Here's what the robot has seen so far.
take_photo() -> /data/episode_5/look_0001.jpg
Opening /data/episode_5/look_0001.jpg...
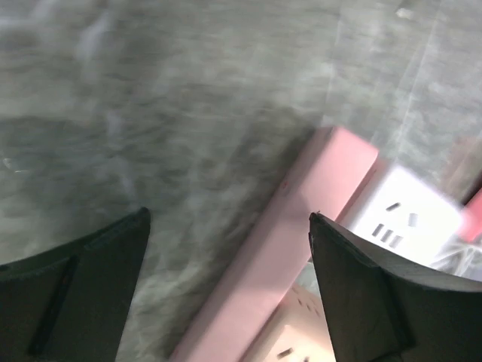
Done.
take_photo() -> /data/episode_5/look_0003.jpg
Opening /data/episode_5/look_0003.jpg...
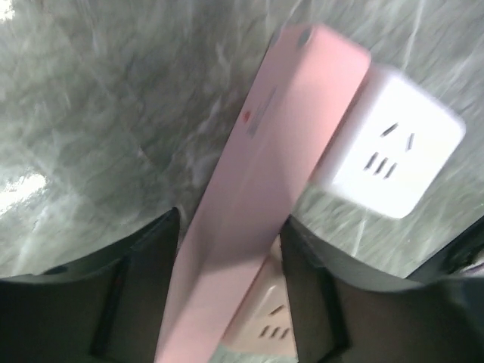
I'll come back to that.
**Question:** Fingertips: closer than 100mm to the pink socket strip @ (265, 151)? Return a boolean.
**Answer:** true

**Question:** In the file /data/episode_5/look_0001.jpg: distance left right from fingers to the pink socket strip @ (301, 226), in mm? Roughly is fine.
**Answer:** right by 39mm

